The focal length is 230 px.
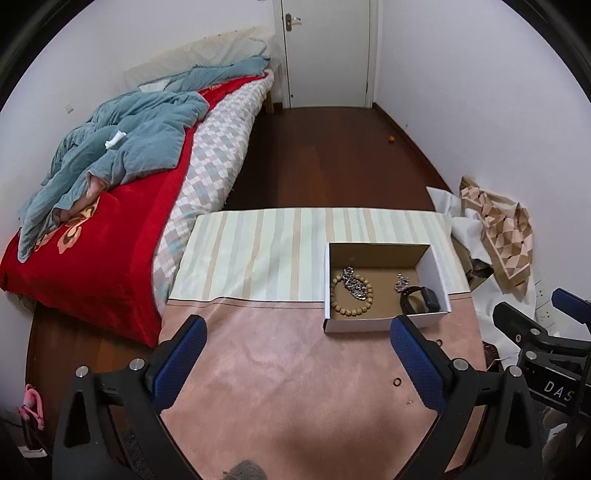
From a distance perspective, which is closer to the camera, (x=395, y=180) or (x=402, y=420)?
(x=402, y=420)

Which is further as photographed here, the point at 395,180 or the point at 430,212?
the point at 395,180

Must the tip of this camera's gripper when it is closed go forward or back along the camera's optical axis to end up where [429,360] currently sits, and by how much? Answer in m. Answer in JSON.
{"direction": "back", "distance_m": 0.060}

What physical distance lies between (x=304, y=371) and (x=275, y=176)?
1.162m

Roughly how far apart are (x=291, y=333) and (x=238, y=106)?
1015 mm

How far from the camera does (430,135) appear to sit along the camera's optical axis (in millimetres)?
1139

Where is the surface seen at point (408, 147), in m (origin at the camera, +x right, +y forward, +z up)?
(0.856, 1.470, 0.794)

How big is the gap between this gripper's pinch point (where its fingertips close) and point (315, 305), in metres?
0.232

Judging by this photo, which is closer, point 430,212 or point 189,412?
point 189,412

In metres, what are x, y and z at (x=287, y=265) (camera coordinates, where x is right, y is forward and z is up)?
(-0.018, 0.398, -0.026)

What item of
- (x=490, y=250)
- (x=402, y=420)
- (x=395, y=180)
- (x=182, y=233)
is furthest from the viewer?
(x=395, y=180)

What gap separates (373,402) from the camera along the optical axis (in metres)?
0.258

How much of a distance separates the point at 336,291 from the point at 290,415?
0.210 meters

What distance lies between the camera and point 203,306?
0.358 metres

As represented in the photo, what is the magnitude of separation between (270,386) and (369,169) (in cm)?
132.6

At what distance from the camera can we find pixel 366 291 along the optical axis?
0.359 m

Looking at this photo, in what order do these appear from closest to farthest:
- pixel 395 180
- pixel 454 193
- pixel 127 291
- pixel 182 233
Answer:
pixel 127 291 → pixel 182 233 → pixel 454 193 → pixel 395 180

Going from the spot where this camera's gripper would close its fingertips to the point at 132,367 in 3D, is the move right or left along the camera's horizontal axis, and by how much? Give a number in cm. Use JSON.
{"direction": "left", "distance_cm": 6.2}

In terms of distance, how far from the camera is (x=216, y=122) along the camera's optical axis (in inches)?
28.82

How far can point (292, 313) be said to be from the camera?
0.348 meters

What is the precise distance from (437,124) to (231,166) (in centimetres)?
123.2

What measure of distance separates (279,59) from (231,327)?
2165 mm

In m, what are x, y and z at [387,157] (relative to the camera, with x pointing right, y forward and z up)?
(0.620, 1.384, 0.643)

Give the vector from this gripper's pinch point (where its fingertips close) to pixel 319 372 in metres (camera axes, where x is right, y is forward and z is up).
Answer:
(0.032, 0.161, -0.140)

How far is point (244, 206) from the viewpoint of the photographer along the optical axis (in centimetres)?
113.9

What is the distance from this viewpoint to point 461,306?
0.327 meters

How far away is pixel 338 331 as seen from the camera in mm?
318
